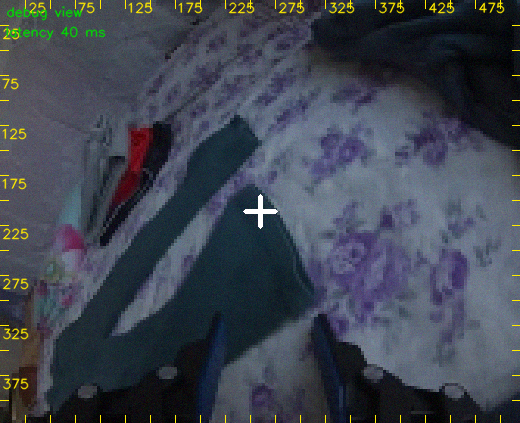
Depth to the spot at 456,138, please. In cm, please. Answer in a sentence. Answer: The spot at 456,138 is at a depth of 12.2 centimetres.
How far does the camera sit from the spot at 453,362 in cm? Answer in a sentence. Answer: The estimated depth of the spot at 453,362 from the camera is 7.0 centimetres.
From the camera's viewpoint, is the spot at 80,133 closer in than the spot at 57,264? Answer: no
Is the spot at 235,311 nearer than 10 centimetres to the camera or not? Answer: no
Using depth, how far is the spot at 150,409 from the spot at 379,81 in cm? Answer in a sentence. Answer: The 3D distance between the spot at 150,409 and the spot at 379,81 comes to 25.0 centimetres.
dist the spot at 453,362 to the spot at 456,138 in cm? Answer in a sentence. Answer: The straight-line distance between the spot at 453,362 and the spot at 456,138 is 11.5 centimetres.
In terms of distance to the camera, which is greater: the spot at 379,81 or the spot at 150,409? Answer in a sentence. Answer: Checking the spot at 379,81 against the spot at 150,409, the farther from the camera turns out to be the spot at 379,81.
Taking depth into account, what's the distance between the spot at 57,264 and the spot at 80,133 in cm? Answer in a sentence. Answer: The actual distance between the spot at 57,264 and the spot at 80,133 is close to 42.2 centimetres.
